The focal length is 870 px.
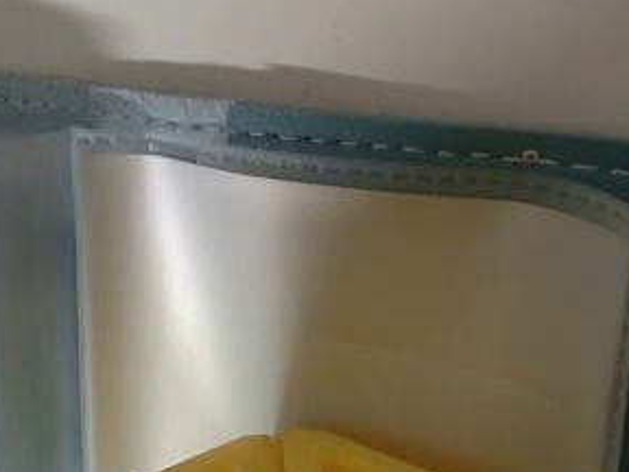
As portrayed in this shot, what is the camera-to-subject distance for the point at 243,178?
83mm

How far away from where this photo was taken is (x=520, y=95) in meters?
0.079

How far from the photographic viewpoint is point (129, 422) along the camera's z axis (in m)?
0.097

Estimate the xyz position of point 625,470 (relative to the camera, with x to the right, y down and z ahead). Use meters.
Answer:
(0.029, 0.022, 0.084)

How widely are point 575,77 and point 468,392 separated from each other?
0.031m

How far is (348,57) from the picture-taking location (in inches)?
3.28

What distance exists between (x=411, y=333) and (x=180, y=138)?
0.099ft

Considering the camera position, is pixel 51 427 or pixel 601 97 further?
pixel 51 427

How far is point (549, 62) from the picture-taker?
77 millimetres

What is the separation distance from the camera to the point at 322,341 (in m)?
0.087

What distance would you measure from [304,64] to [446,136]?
0.016m

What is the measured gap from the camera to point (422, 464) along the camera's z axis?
0.288ft

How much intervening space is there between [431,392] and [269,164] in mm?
27

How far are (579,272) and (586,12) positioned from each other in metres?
0.023

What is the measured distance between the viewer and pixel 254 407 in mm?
91

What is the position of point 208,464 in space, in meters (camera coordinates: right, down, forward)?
(-0.010, 0.021, 0.082)

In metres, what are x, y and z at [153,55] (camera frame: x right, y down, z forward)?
(-0.017, -0.019, 0.091)

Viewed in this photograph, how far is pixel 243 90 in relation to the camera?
88 mm

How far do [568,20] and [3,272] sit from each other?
0.059 metres
